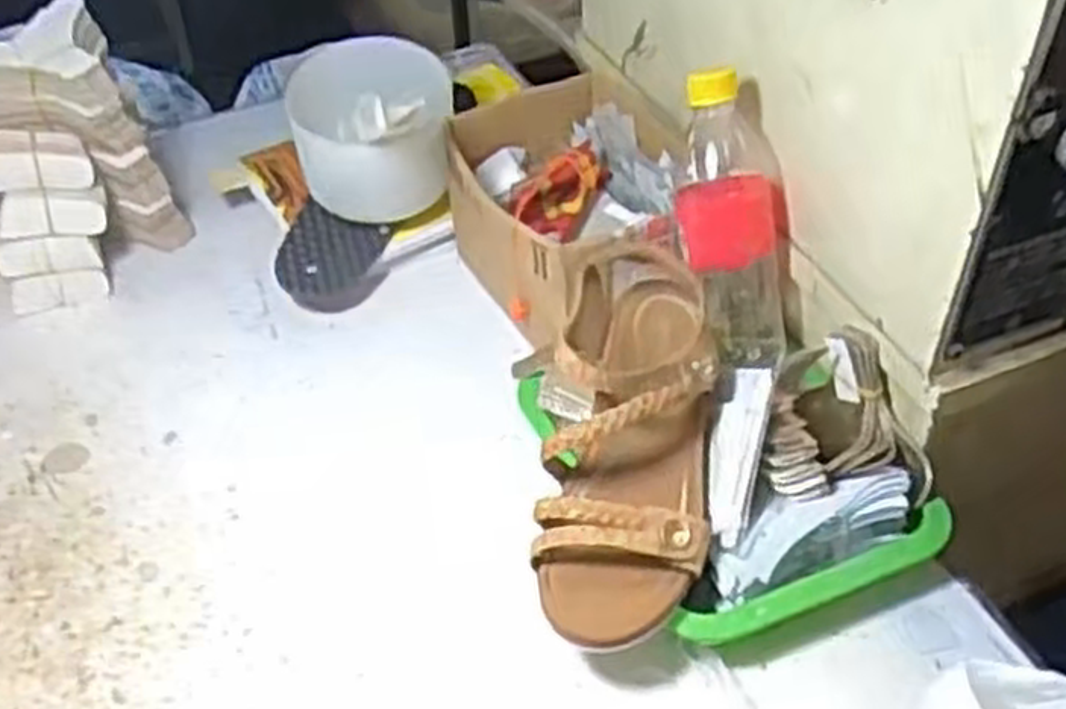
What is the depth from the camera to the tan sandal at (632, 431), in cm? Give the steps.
Opposite edges: (635, 242), (617, 649)
Physical span parallel to the image plane ≈ 23.7 cm
Apparent span = √((635 − 617)² + (649 − 242)²) = 407 px
Focal length ≈ 1160 px
Distance from the camera = focal length × physical span / apparent span = 1160 × 23.7 / 407 = 67.5 cm
